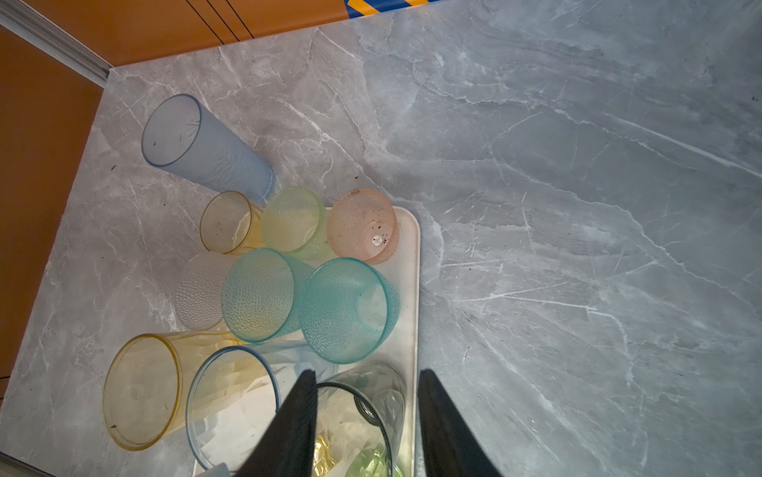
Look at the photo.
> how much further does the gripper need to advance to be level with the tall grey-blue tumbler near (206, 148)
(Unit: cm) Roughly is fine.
24 centimeters
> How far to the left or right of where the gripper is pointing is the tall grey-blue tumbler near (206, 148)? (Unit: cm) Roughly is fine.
Left by 18 centimeters
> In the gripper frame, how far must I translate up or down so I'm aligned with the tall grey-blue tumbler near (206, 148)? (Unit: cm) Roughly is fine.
Up by 3 centimeters
